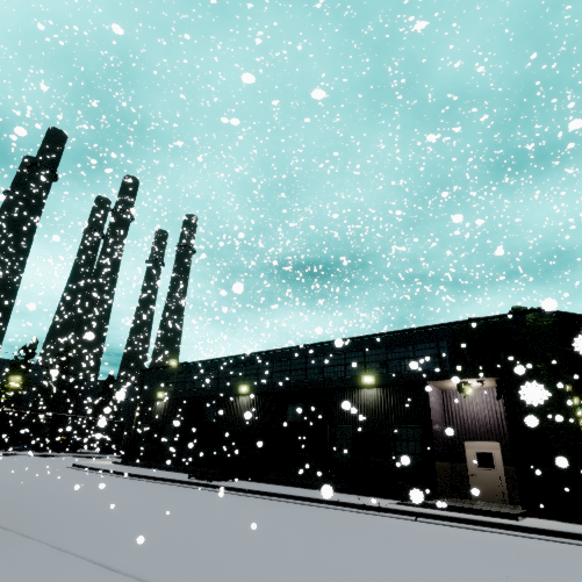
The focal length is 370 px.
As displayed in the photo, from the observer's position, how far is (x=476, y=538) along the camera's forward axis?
10.3 m

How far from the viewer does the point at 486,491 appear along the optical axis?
16.7 meters

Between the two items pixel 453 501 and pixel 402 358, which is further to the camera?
pixel 402 358

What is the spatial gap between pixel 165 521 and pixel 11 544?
4763 millimetres

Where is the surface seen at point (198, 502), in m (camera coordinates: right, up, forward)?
(-3.43, -7.85, 13.29)

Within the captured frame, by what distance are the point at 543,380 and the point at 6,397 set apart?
65.4 metres

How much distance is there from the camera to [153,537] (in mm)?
7539

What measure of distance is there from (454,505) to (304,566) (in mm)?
9878

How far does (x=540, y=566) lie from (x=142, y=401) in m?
29.9

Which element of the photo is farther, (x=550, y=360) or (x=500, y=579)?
(x=550, y=360)

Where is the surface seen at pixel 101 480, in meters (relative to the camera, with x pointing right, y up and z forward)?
(-10.01, -10.10, 18.90)

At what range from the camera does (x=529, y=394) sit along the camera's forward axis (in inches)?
114

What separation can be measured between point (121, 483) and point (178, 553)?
14.0 m

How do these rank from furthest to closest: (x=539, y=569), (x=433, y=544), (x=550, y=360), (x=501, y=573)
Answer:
1. (x=550, y=360)
2. (x=433, y=544)
3. (x=539, y=569)
4. (x=501, y=573)

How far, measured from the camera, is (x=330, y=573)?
19.7ft

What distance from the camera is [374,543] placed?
8639mm

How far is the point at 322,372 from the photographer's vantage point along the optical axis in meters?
21.7

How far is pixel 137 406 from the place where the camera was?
31223 mm

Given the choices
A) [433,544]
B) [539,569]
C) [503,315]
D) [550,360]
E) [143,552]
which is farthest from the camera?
[503,315]

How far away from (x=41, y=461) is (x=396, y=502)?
31219mm

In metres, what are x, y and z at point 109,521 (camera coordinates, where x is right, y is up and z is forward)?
(-4.48, -5.72, 8.81)

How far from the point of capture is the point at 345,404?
351 cm

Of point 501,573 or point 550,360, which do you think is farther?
point 550,360
